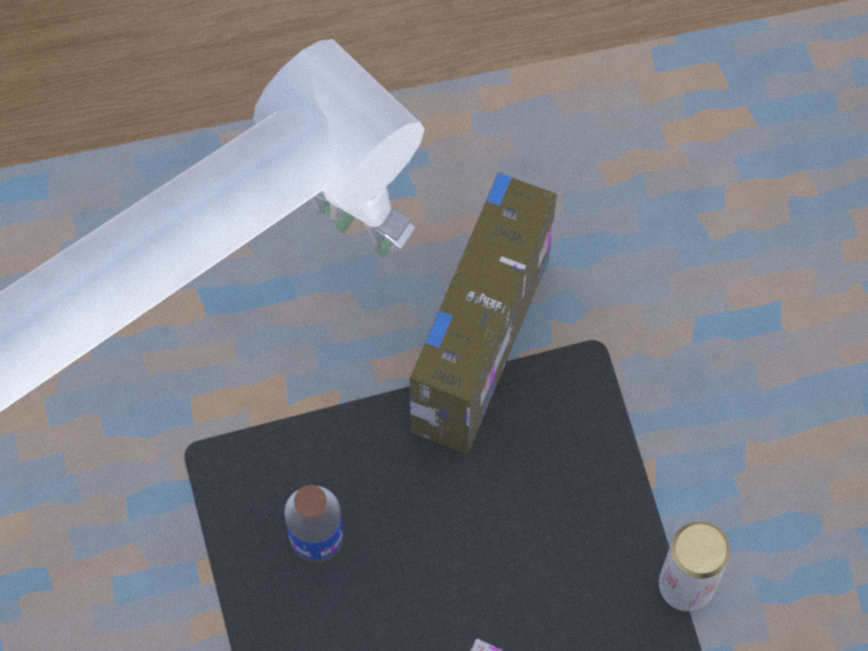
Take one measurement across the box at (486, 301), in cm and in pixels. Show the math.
Real span ~ 26.7 cm
Opposite edges: (429, 439), (534, 186)
Apparent span = sqrt((534 - 429)**2 + (439 - 186)**2) = 274 px
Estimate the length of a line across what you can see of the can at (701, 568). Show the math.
Real span ~ 5.1 cm
Opposite edges: (667, 555), (720, 576)
Apparent span = sqrt((720 - 667)**2 + (576 - 555)**2) = 57 px
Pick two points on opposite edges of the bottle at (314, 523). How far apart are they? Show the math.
Real span ~ 4.9 cm
Opposite edges: (288, 528), (341, 519)
Apparent span = sqrt((341 - 288)**2 + (528 - 519)**2) = 54 px
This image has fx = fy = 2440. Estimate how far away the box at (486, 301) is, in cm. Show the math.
Distance = focal length * real span / apparent span = 2440 * 26.7 / 274 = 237.8 cm
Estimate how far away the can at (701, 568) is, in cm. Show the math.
Distance = focal length * real span / apparent span = 2440 * 5.1 / 57 = 218.3 cm
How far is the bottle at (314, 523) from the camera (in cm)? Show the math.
Distance = focal length * real span / apparent span = 2440 * 4.9 / 54 = 221.4 cm
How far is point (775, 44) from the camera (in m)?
2.49
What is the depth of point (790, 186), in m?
2.44
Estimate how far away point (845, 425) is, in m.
2.35
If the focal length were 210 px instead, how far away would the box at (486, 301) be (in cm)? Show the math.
Distance = focal length * real span / apparent span = 210 * 26.7 / 274 = 20.5 cm
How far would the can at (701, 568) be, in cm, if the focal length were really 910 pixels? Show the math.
Distance = focal length * real span / apparent span = 910 * 5.1 / 57 = 81.4 cm
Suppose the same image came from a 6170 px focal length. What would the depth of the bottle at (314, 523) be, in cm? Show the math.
Distance = focal length * real span / apparent span = 6170 * 4.9 / 54 = 559.9 cm
